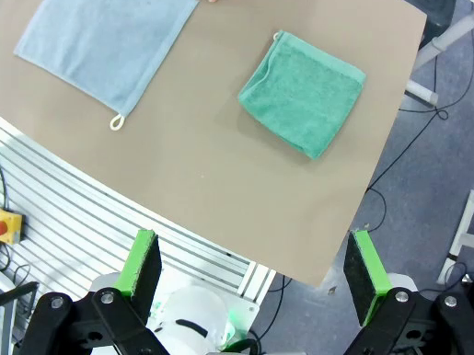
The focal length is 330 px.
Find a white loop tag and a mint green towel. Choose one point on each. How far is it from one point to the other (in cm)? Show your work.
White loop tag: pixel (118, 120), depth: about 57.4 cm
Mint green towel: pixel (302, 93), depth: about 56.0 cm
Offset in the image plane: about 33.3 cm
Depth offset = 57.4 - 56.0 = 1.4 cm
Distance = sqrt(offset in the image plane^2 + depth offset^2) = sqrt(33.3^2 + 1.4^2) = 33.3 cm
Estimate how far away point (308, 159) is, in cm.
57.5
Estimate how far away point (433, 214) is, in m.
1.451
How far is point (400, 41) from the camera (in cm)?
60.8
